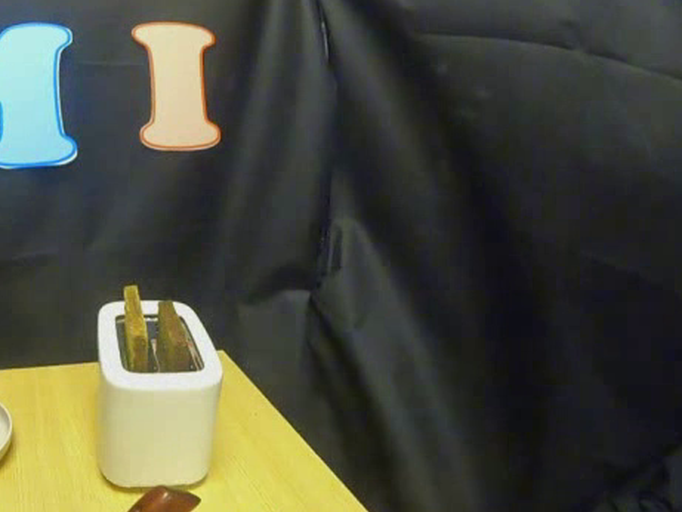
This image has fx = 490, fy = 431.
**Question:** please estimate depth for the spot at <40, 92>
Tell me briefly.
**Answer:** Roughly 24.5 inches from the viewpoint.

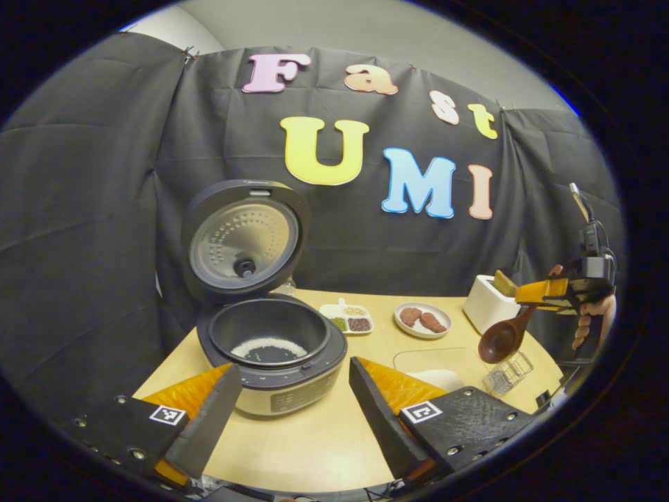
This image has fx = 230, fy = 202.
**Question:** please estimate depth for the rice cooker at <272, 348>
Tell me briefly.
**Answer:** Roughly 17.1 inches from the viewpoint.

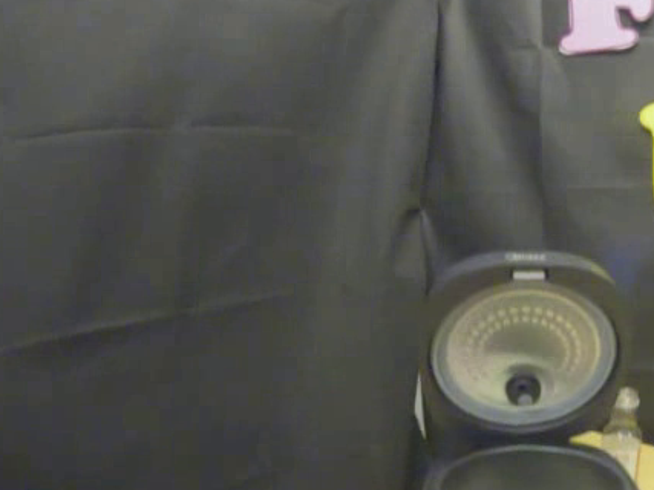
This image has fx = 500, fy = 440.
**Question:** please estimate depth for the spot at <178, 366>
Tell me briefly.
**Answer:** Roughly 36.7 inches from the viewpoint.

